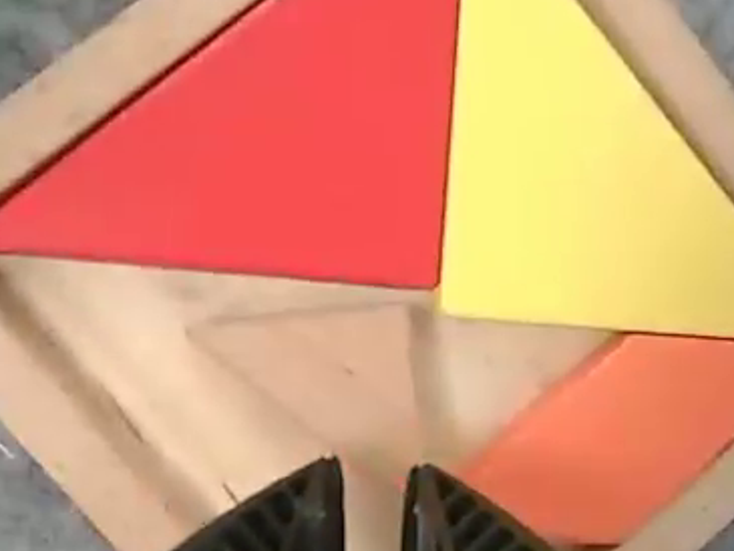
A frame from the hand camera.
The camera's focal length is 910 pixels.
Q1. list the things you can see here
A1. wooden tray, red, yellow and orange pieces, plain wood-coloured piece, gripper fingers

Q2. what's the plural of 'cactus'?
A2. cacti or cactuses

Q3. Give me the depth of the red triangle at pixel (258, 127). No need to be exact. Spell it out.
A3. One hundred thirty-nine millimetres

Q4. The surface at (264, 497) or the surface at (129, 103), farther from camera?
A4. The surface at (129, 103)

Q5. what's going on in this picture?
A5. a dark two-fingered gripper is over a wooden tray that holds a few flat, coloured puzzle pieces.

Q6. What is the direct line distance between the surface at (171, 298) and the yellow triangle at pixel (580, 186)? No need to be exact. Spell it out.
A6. Sixty-seven millimetres

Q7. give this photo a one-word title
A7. shapes

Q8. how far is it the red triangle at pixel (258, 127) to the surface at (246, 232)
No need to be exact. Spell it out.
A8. Sixteen millimetres

